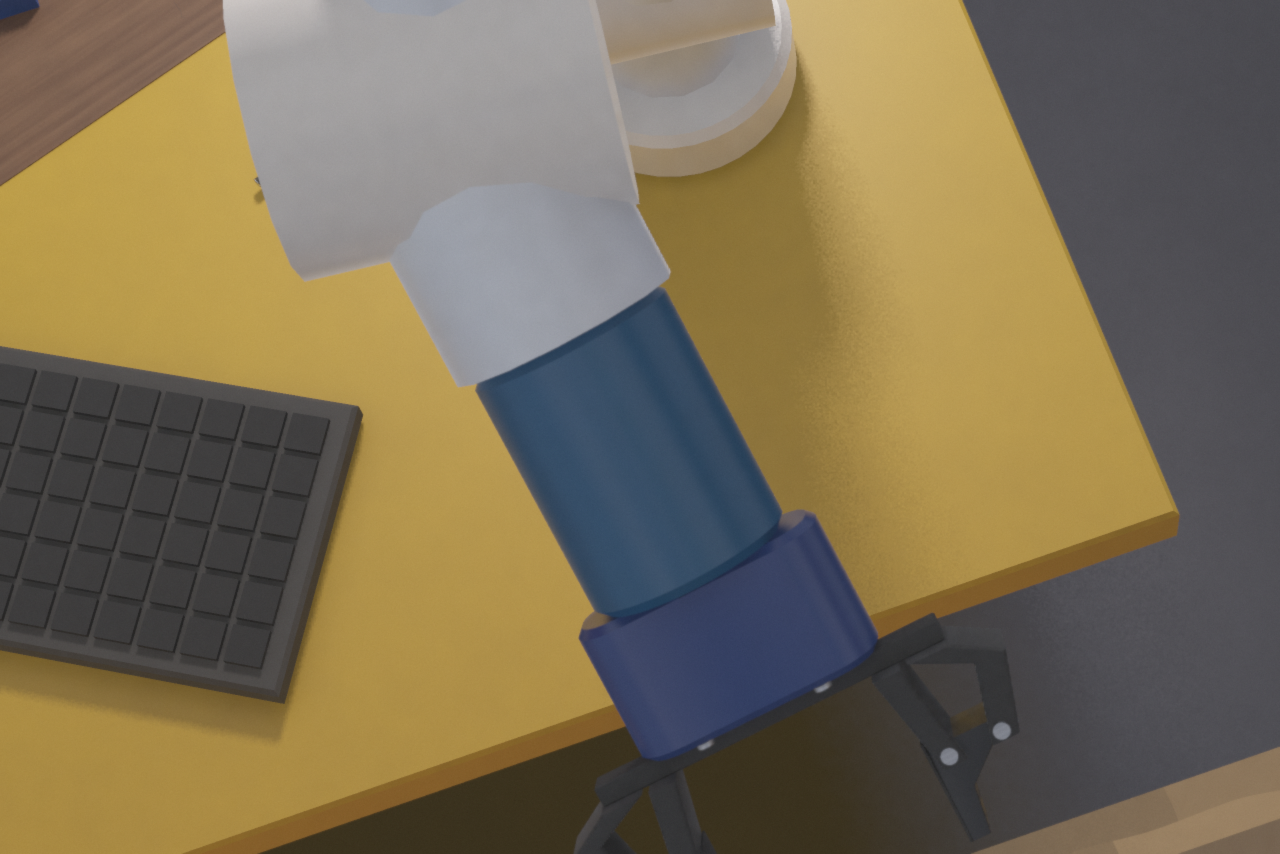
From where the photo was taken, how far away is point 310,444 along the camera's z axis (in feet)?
4.078

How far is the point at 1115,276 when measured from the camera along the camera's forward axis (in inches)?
80.97

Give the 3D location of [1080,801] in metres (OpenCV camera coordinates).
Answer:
(0.286, 0.243, 1.924)

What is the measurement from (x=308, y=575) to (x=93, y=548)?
94 mm

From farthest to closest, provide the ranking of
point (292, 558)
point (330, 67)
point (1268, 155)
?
point (1268, 155) → point (292, 558) → point (330, 67)

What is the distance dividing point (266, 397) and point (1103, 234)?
3.126 feet

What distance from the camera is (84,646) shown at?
122.5cm

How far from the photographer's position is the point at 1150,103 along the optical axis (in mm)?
2102

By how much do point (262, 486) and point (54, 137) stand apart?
8.26 inches

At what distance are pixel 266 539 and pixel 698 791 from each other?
77.5 centimetres

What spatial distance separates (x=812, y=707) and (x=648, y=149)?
2.556 ft

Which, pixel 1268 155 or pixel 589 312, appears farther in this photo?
pixel 1268 155

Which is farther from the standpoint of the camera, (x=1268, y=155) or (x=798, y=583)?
(x=1268, y=155)

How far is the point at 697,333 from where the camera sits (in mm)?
1260

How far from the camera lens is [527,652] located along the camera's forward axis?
1.216 meters

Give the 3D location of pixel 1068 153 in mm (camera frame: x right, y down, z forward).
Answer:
(303, -193, 2096)

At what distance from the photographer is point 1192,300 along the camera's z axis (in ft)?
6.703

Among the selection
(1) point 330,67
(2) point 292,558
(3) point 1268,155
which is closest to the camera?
(1) point 330,67

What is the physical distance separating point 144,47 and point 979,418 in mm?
419

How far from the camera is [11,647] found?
1.233 meters

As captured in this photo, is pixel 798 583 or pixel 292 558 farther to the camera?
pixel 292 558

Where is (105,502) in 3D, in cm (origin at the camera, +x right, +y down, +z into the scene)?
(-22.5, 3.2, 124.5)

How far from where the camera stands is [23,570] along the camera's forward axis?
4.062ft
